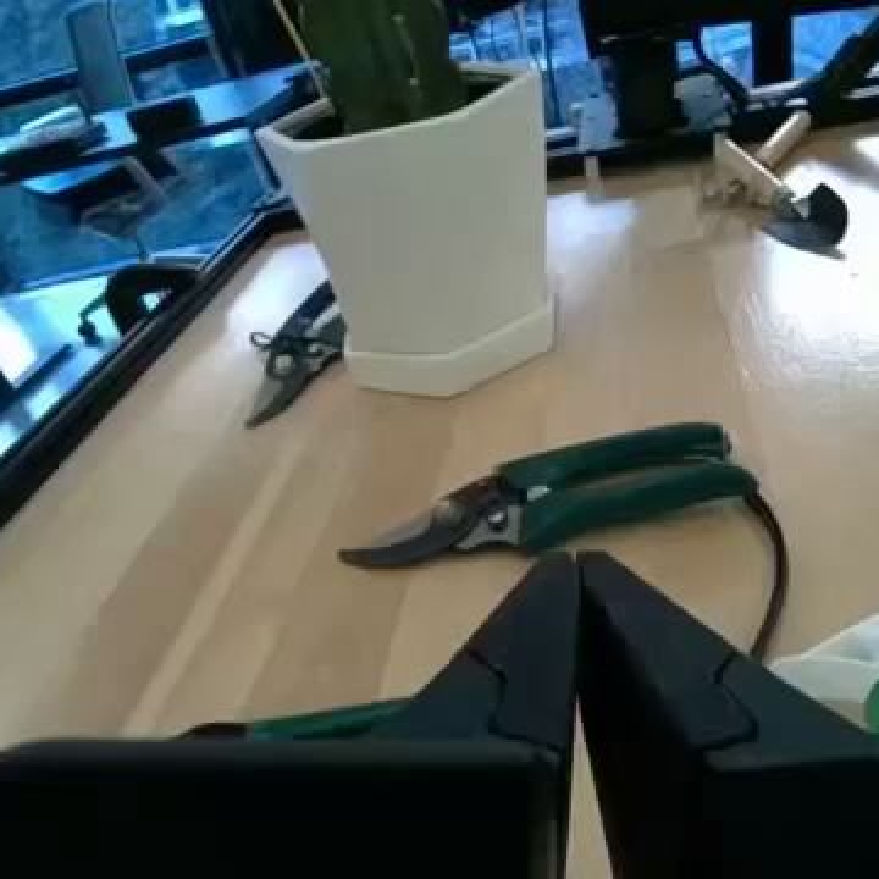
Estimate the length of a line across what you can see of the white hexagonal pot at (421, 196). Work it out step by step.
Physical span ≈ 13.0 cm
Edges: (402, 125), (467, 386)
Apparent span = sqrt((467 - 402)^2 + (386 - 125)^2) = 269 px
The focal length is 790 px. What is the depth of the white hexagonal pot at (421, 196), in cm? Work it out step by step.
Depth = focal length * physical span / apparent span = 790 * 13.0 / 269 = 38.2 cm
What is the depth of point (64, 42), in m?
3.140
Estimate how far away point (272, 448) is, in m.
0.411
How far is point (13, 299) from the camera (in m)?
3.707
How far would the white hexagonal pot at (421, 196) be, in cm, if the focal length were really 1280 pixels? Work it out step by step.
Depth = focal length * physical span / apparent span = 1280 * 13.0 / 269 = 61.9 cm
